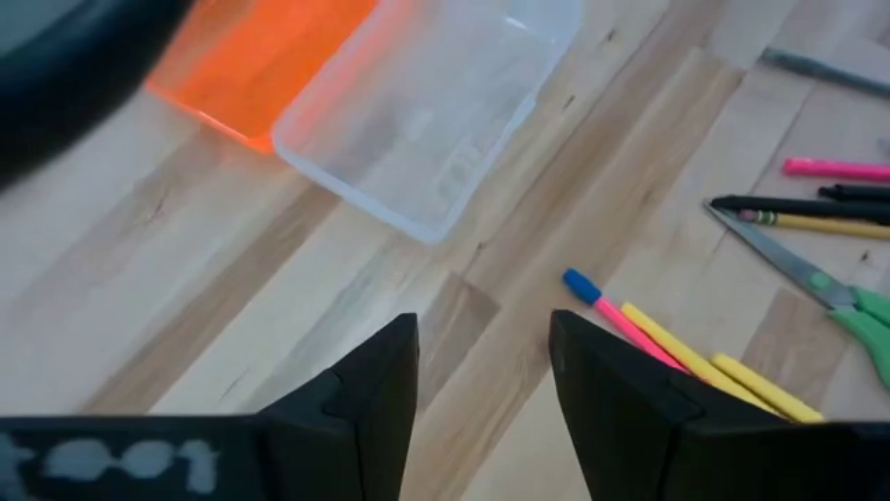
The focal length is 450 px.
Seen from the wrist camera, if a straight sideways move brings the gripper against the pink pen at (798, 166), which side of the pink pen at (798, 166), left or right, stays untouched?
right
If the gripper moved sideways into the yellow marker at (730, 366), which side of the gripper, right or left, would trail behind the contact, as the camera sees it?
left
